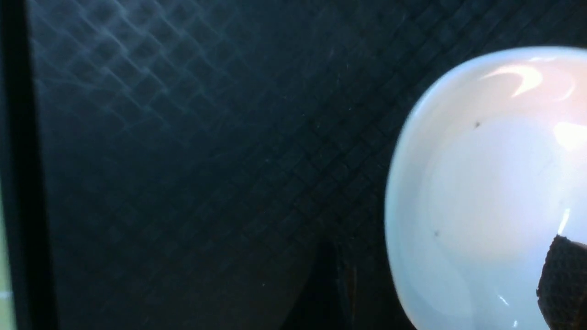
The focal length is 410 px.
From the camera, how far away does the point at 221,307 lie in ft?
0.609

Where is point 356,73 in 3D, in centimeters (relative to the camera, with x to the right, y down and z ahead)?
(2.6, -4.2, 17.7)

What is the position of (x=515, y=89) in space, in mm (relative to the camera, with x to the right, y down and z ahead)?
(94, -35, 178)

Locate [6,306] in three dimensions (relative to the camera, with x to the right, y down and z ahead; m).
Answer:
(-0.120, 0.057, 0.172)

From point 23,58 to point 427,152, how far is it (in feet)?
0.537

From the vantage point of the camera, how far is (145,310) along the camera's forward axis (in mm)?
180

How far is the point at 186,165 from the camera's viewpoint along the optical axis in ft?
0.565

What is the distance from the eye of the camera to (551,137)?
7.48 inches

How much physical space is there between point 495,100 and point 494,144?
0.020 meters

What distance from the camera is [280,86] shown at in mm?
173

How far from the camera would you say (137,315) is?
180 mm

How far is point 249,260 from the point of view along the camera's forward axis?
184 mm

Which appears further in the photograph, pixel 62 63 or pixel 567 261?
pixel 62 63

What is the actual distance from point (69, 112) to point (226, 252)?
84 millimetres

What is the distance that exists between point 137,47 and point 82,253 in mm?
87

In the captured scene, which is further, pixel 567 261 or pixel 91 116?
pixel 91 116

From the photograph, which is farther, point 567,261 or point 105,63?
point 105,63

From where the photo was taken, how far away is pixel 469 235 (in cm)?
19.5

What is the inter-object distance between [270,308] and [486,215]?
0.109 metres

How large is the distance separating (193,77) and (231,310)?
0.103 meters

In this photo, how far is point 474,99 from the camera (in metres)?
0.179
